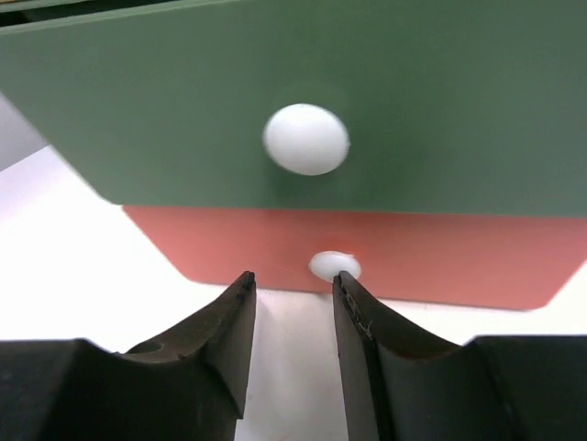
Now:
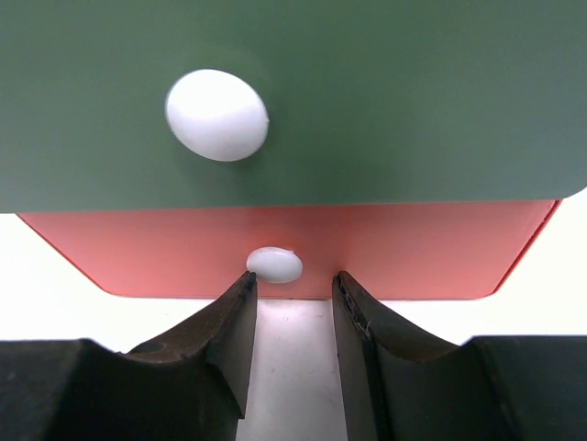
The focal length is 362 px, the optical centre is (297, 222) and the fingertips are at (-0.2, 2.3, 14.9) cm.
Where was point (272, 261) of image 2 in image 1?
[332, 263]
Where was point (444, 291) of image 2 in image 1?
[494, 301]
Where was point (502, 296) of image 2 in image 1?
[552, 310]
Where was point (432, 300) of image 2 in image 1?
[482, 309]
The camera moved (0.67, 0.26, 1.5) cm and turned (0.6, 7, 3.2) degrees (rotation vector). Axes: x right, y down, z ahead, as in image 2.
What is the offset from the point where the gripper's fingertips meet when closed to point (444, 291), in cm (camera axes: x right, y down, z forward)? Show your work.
Same point in image 1: (494, 301)
Lens distortion: small
Without the rotation = (494, 301) rotated by (-0.6, -7, -3.2) degrees = (444, 291)
Disparity in x = 444 − 444 = 0 px, too small to triangulate
Estimated depth ≈ 15.0 cm
Right of the camera = (x − centre x) × depth / focal length = (444 − 297) × 15.0 / 362 = 6.1 cm
Down from the camera = (y − centre y) × depth / focal length = (291 − 222) × 15.0 / 362 = 2.9 cm
Offset = (right, down, depth) − fingertips = (6.1, 2.9, 15.0) − (-0.2, 2.3, 14.9) = (6.3, 0.6, 0.1) cm
Would the fingertips close on that exact spot? no
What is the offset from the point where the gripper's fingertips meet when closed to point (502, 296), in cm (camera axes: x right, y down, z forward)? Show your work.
Same point in image 1: (552, 310)
Lens distortion: small
Without the rotation = (552, 310) rotated by (-0.6, -7, -3.2) degrees = (495, 295)
Disparity in x = 495 − 502 = -7 px, too small to triangulate
Estimated depth ≈ 15.8 cm
Right of the camera = (x − centre x) × depth / focal length = (502 − 297) × 15.8 / 362 = 8.9 cm
Down from the camera = (y − centre y) × depth / focal length = (296 − 222) × 15.8 / 362 = 3.2 cm
Offset = (right, down, depth) − fingertips = (8.9, 3.2, 15.8) − (-0.2, 2.3, 14.9) = (9.1, 0.9, 0.9) cm
Would the fingertips close on that exact spot? no
